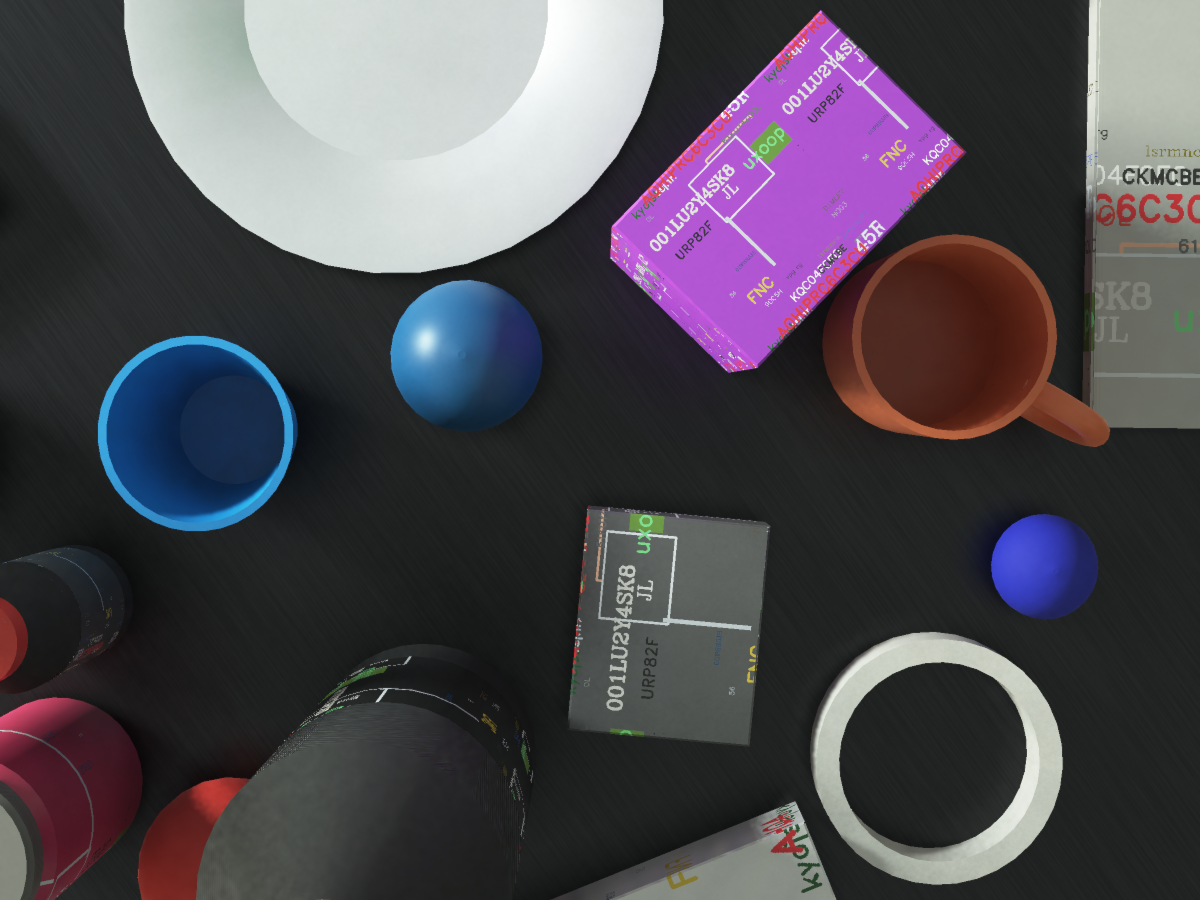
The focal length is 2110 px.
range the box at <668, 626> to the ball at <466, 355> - 0.13 metres
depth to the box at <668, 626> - 0.79 metres
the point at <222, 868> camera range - 0.58 metres
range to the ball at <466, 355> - 0.76 metres
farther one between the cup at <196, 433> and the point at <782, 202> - The cup at <196, 433>
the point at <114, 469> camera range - 0.74 metres
